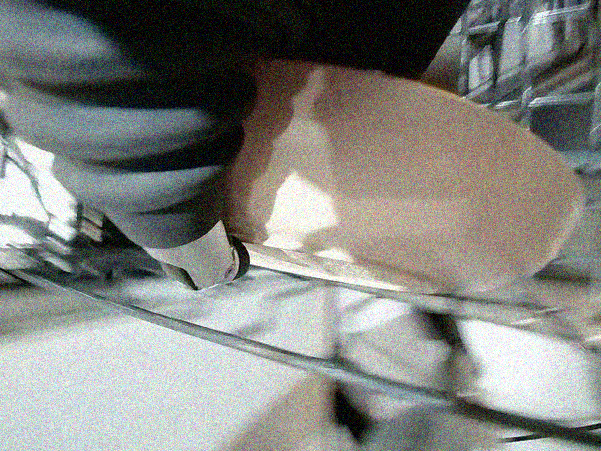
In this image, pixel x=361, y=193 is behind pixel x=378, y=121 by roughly 25 mm.
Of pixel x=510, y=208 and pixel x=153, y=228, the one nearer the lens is pixel x=153, y=228.
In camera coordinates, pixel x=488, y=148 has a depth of 89 mm.
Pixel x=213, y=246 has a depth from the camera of 105 mm.
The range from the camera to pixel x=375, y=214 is 113 mm.
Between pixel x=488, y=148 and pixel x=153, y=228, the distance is 103 mm.
